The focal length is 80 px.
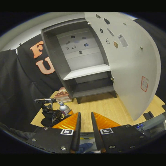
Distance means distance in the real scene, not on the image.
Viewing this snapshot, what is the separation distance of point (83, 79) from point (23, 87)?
3.348 ft

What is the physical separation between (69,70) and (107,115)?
27.55 inches

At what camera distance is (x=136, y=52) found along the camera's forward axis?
0.16 meters

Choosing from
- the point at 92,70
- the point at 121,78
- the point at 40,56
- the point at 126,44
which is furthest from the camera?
the point at 40,56

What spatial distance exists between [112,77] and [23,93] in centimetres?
134.5

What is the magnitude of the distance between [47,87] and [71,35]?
98.8cm

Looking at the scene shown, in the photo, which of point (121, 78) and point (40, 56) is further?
point (40, 56)

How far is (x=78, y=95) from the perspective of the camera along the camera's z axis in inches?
27.37

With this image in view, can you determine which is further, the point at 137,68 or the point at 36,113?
the point at 36,113

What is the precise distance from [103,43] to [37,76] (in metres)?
1.11

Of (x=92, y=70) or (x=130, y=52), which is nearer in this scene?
(x=130, y=52)

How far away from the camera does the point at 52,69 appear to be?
1021mm

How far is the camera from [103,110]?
536 mm

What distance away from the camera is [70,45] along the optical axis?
0.80 m

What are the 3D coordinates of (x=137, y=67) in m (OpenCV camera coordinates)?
(0.179, -0.061, 0.186)

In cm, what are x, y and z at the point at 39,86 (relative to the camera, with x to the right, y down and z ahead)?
(-75.4, 6.6, 112.4)

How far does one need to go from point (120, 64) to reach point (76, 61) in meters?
0.67

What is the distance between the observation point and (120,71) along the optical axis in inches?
14.11

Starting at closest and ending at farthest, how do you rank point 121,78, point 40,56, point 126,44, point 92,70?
point 126,44 < point 121,78 < point 92,70 < point 40,56

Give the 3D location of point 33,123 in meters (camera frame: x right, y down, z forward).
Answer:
(-0.557, 0.507, 0.560)

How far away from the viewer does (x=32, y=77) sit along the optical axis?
1035 millimetres

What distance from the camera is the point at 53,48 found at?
553 millimetres

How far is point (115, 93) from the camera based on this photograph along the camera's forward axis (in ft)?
2.09
